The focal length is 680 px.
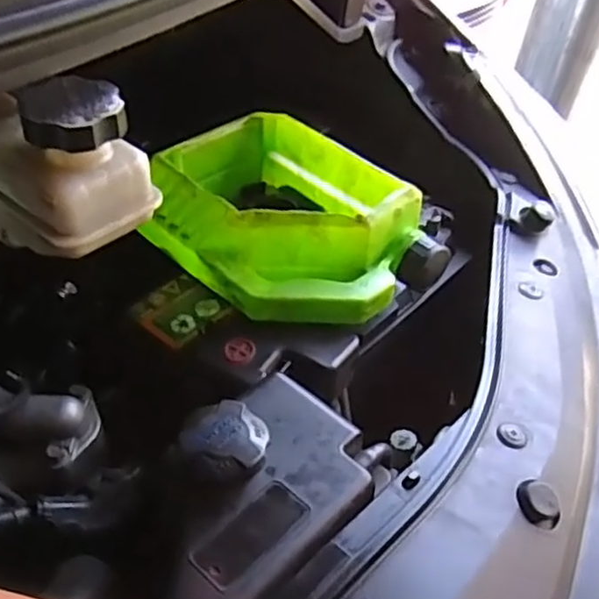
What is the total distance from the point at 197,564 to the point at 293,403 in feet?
0.39

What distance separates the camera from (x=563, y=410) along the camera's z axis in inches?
17.60

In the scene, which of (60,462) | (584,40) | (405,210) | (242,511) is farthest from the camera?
(584,40)

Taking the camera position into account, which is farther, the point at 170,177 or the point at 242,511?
the point at 170,177

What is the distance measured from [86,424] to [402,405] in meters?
0.29

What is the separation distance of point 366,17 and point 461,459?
1.655 ft

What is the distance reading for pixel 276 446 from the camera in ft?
1.29

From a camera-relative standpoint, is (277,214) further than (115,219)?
Yes

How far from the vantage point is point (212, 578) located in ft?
1.08

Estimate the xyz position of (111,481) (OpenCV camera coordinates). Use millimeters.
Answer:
(-138, 133, 480)

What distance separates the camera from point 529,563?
0.36 m

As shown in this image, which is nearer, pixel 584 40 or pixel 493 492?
pixel 493 492

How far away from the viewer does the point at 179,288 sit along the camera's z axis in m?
0.57

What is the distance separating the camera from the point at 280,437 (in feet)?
1.30

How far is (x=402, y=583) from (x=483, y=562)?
0.160 feet

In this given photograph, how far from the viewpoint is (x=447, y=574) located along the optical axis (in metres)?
0.34

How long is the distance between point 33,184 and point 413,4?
18.93 inches

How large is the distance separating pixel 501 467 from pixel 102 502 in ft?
0.90

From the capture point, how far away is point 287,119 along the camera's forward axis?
1.995 feet

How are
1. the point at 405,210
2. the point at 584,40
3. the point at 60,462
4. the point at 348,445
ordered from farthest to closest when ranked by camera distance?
the point at 584,40 > the point at 405,210 > the point at 60,462 > the point at 348,445

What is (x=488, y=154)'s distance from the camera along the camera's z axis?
677 millimetres

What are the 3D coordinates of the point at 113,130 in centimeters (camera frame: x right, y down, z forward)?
(-10.7, -9.6, 39.8)

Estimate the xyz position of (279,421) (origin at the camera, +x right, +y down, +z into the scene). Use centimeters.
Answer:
(-1.2, 7.4, 40.5)
